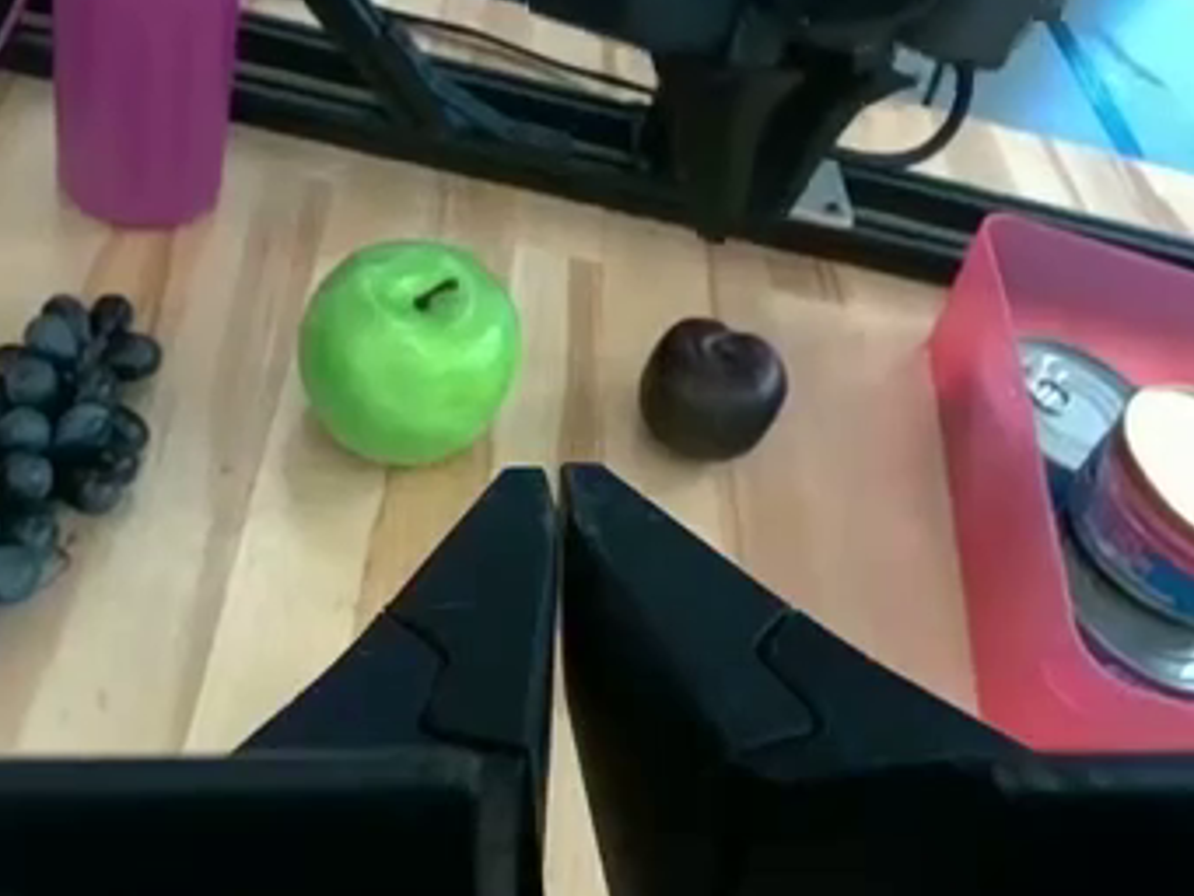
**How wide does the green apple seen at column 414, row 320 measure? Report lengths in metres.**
It's about 0.078 m across.

